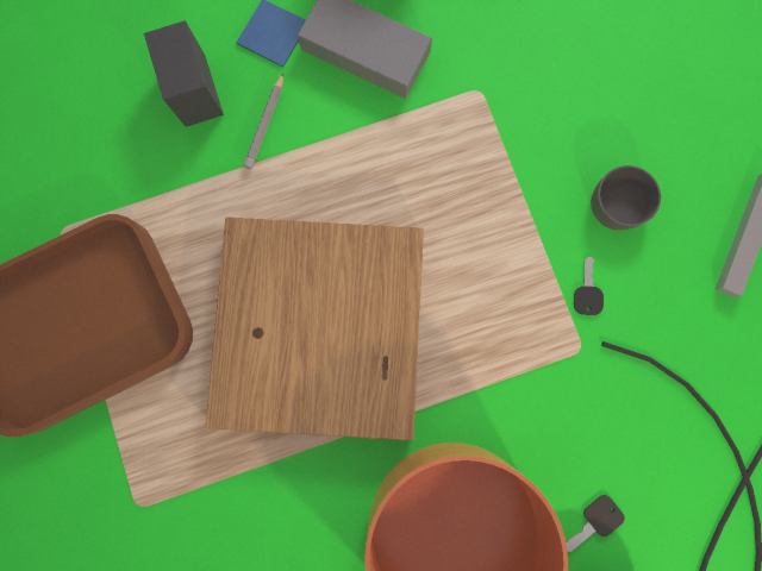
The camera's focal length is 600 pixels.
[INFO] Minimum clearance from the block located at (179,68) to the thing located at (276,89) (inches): 1.3 in
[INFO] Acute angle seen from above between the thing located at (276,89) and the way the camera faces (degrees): 21 degrees
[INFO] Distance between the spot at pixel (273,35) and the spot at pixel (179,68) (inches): 3.9 in
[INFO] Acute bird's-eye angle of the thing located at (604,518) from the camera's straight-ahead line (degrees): 55 degrees
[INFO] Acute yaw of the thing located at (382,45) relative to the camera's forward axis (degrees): 61 degrees
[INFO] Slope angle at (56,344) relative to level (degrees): 0 degrees
